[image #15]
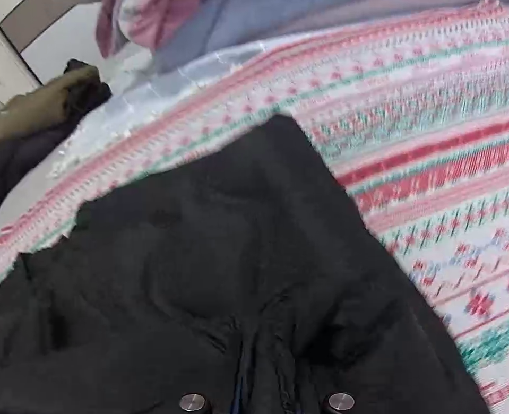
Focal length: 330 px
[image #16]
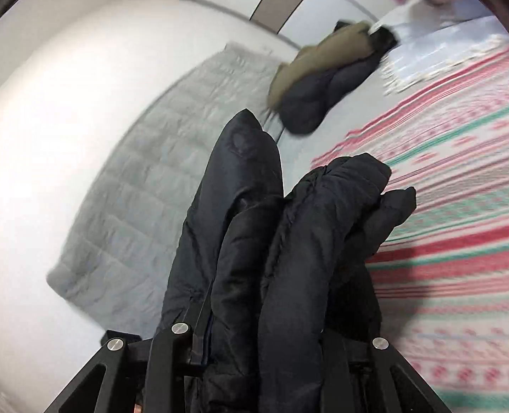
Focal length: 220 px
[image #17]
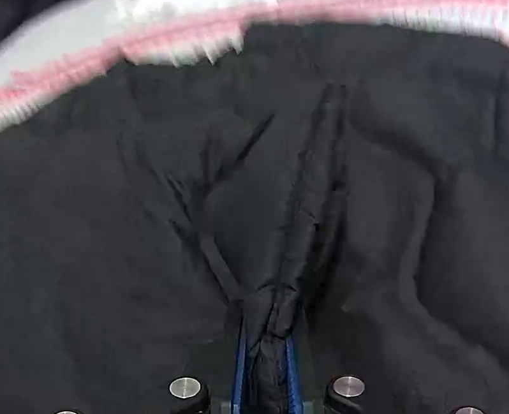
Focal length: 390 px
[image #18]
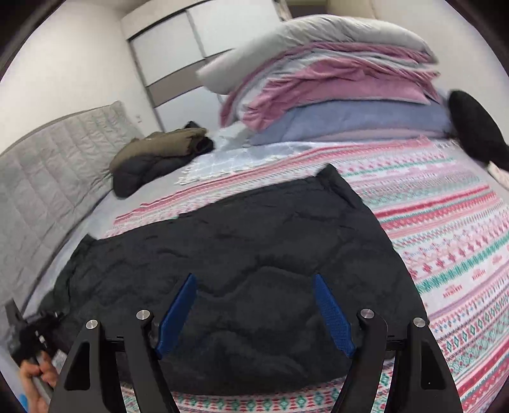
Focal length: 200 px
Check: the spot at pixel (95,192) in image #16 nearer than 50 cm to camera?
no

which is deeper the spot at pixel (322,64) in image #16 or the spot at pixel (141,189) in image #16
the spot at pixel (141,189) in image #16

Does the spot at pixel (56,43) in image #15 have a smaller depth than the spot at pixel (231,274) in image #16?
no

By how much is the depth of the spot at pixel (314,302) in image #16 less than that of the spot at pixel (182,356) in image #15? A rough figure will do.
8 cm

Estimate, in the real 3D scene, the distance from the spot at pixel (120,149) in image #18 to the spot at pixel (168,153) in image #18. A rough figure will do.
61 cm

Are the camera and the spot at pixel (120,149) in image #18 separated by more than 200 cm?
no

